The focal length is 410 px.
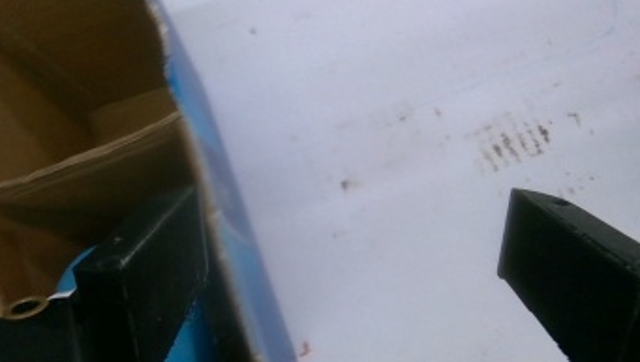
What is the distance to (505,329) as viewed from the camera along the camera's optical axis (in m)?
0.33

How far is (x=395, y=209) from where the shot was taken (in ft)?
1.11

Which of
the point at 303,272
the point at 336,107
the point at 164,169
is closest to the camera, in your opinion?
the point at 164,169

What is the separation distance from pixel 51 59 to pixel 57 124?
0.04m

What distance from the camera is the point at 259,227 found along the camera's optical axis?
0.33 metres

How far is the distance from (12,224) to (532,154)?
36.9 centimetres

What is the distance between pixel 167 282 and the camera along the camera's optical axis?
0.08 m

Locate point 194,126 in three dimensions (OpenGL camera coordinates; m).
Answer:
(-0.059, 0.025, -0.190)

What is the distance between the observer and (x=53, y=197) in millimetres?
192

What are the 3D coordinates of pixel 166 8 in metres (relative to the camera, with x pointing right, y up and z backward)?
(-0.134, 0.150, -0.357)

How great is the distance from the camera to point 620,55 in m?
0.37

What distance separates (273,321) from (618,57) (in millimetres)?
379

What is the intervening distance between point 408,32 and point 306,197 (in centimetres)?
17.2

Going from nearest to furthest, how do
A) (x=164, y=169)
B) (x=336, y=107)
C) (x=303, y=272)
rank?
1. (x=164, y=169)
2. (x=303, y=272)
3. (x=336, y=107)

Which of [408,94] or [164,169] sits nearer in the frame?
[164,169]

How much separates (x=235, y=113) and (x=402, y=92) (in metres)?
0.14

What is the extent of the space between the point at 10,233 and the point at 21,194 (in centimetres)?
2.3

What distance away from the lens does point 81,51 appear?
0.26m

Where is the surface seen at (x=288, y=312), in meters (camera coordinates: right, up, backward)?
(-0.026, -0.105, -0.320)

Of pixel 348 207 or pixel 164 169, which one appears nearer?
pixel 164 169

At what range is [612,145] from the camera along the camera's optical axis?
35.9cm

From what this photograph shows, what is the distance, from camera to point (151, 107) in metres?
0.34

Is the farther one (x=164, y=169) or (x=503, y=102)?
(x=503, y=102)
